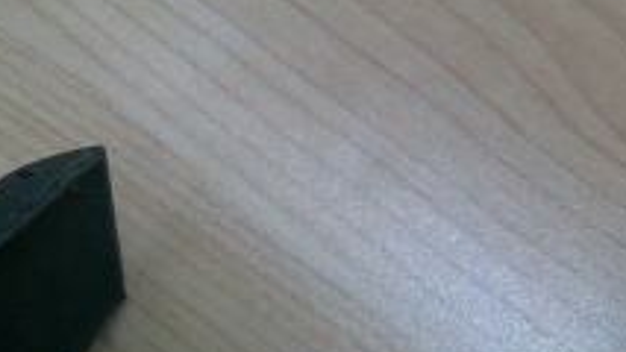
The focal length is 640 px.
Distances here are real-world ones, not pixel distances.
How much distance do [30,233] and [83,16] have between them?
6.6 cm

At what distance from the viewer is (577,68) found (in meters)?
0.108

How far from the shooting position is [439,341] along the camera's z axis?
0.304ft

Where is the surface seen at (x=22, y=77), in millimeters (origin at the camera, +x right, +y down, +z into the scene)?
(-51, -18, 117)

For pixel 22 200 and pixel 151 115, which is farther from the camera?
pixel 151 115

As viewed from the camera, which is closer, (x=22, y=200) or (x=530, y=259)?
(x=22, y=200)

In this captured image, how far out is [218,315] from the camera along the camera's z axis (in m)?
0.097

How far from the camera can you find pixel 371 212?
0.331 ft

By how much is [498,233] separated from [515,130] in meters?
0.018

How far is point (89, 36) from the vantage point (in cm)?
11.9

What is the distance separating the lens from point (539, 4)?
0.114 meters

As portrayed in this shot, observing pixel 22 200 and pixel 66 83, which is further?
pixel 66 83

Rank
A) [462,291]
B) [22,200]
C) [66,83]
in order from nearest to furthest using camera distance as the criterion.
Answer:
[22,200] < [462,291] < [66,83]

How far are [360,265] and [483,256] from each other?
0.74 inches

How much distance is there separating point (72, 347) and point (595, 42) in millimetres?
95

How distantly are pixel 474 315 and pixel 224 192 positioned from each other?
0.043 meters

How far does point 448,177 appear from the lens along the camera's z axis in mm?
102

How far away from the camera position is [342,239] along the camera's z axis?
0.100 m

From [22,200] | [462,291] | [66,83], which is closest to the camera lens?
[22,200]

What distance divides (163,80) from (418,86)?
1.76 inches

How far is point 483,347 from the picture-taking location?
0.301 feet

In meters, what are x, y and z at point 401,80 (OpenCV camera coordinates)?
(0.016, -0.017, 0.110)

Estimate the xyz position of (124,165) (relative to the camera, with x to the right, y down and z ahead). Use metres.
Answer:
(-0.030, -0.002, 0.108)
